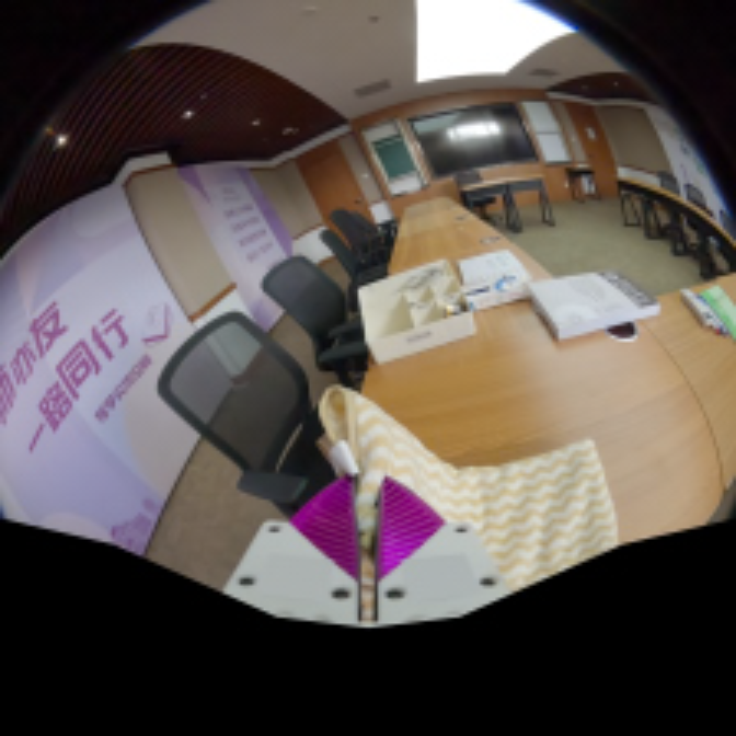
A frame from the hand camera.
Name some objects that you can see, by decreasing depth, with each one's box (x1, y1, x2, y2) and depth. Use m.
1. green chalkboard: [375, 135, 417, 181], 4.311 m
2. purple white banner: [177, 164, 292, 329], 3.348 m
3. black mesh office chair: [453, 171, 496, 223], 3.219 m
4. black mesh office chair: [329, 210, 388, 266], 2.426 m
5. black mesh office chair: [348, 210, 398, 263], 2.197 m
6. black mesh office chair: [319, 230, 388, 312], 1.762 m
7. black mesh office chair: [263, 256, 368, 388], 1.351 m
8. black mesh office chair: [158, 312, 335, 516], 0.847 m
9. white thick book: [457, 250, 532, 309], 0.635 m
10. white storage box: [358, 260, 476, 365], 0.620 m
11. white thick book: [529, 273, 660, 338], 0.428 m

